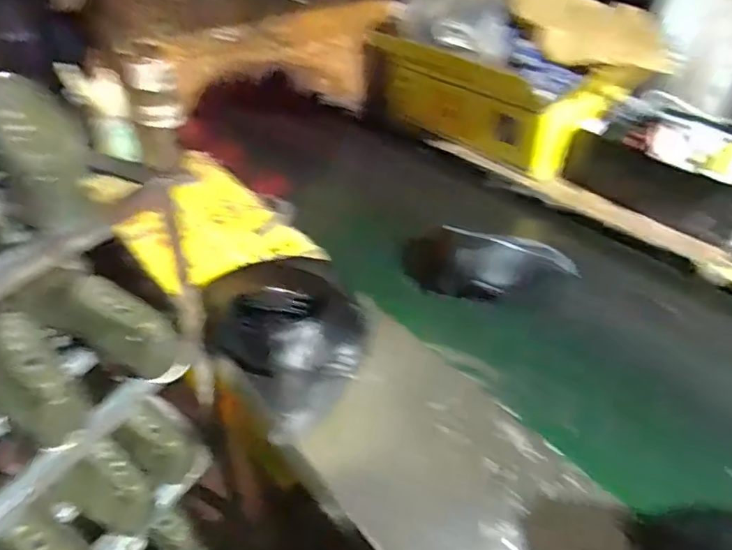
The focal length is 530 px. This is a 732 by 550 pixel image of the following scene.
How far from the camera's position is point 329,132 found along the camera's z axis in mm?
1375

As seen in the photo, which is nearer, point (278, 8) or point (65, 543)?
point (65, 543)

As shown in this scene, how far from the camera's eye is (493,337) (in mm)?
742

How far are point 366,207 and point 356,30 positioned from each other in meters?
0.416

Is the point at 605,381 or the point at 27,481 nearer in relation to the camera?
the point at 27,481

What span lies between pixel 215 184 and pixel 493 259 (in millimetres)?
568

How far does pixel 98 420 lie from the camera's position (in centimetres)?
53.4

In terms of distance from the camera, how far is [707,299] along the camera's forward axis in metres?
0.955

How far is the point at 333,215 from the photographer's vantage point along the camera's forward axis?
1434mm

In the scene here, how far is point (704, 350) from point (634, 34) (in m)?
0.610

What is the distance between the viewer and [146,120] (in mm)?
923

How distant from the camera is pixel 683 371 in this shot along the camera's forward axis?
103.6 cm

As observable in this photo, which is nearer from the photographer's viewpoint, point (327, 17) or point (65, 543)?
point (65, 543)

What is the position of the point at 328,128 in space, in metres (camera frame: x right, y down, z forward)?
(-0.101, -0.378, 1.370)

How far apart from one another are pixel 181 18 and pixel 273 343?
0.724 m

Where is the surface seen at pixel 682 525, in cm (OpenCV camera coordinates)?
(23.8, 18.9, 40.7)

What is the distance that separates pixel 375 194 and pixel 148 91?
24.39 inches

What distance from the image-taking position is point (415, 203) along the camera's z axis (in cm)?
130.2

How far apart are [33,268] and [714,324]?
1.054 metres

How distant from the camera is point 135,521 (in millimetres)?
625

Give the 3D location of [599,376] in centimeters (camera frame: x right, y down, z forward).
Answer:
(47.1, 20.7, 109.3)

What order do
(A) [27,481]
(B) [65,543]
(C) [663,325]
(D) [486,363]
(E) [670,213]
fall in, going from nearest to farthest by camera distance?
(A) [27,481]
(B) [65,543]
(D) [486,363]
(E) [670,213]
(C) [663,325]

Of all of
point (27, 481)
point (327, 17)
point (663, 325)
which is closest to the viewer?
point (27, 481)
